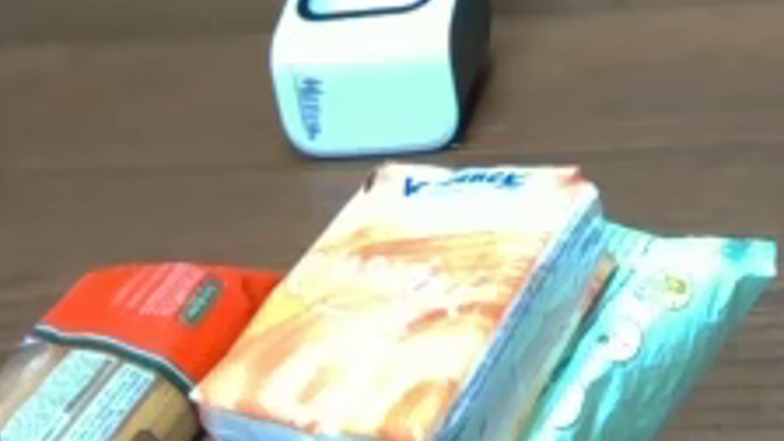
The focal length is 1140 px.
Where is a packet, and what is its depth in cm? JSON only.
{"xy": [379, 379], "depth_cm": 19.4}
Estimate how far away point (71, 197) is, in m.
0.56
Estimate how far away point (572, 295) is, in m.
0.22
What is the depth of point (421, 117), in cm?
52.6
